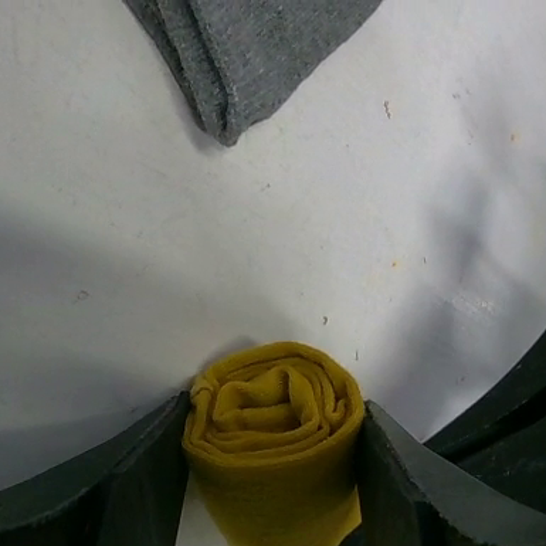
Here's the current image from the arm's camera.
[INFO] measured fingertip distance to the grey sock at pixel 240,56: 8.6 cm
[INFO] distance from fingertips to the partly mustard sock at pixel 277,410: 0.4 cm
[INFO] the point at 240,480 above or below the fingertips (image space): below
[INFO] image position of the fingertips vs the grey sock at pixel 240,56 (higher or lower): lower
